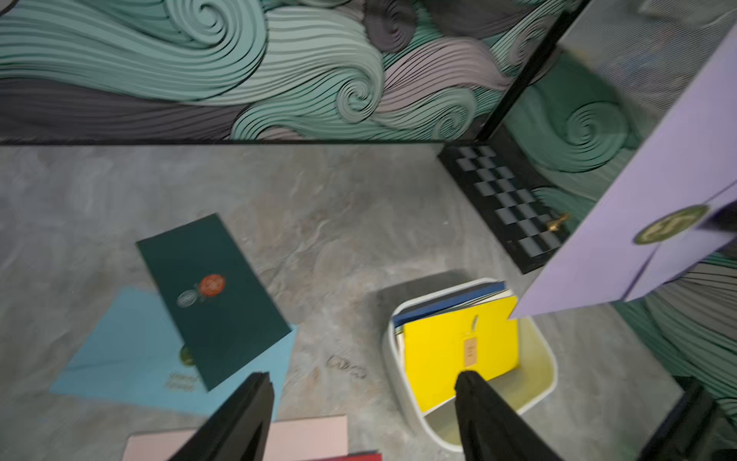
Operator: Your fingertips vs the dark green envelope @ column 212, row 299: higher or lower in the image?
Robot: lower
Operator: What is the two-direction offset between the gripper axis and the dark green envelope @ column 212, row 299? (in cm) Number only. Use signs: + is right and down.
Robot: (-20.2, 13.9)
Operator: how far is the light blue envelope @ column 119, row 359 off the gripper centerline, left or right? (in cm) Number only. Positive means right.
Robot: -26.8
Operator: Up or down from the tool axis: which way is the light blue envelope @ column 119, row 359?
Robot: down
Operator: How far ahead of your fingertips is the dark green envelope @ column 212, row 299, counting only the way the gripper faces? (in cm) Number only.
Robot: 20.9
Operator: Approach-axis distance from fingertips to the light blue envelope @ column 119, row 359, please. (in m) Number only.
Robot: 0.133
